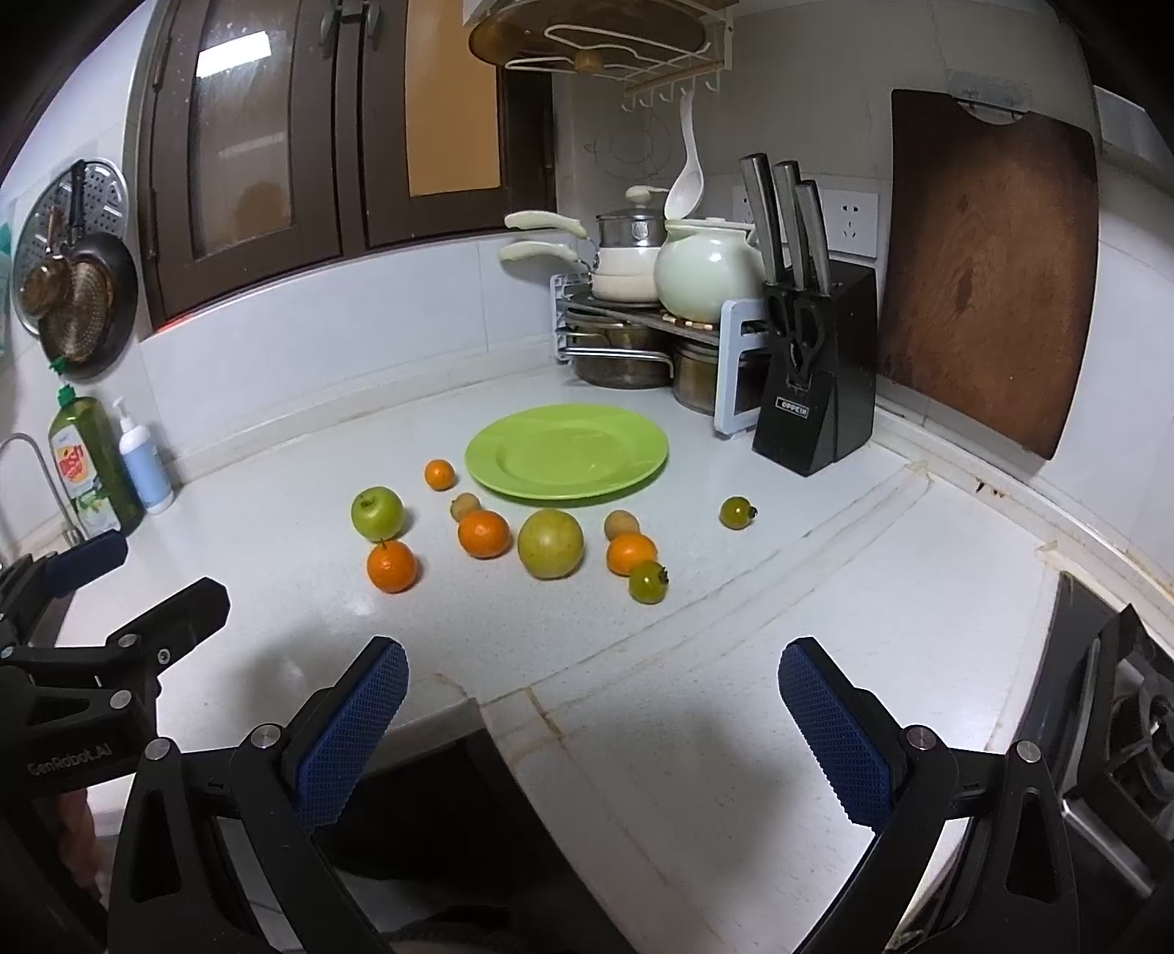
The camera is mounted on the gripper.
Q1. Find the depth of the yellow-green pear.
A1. 32.1 cm

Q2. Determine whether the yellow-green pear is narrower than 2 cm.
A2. no

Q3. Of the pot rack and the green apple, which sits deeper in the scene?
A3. the pot rack

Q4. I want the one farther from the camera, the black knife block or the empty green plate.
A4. the empty green plate

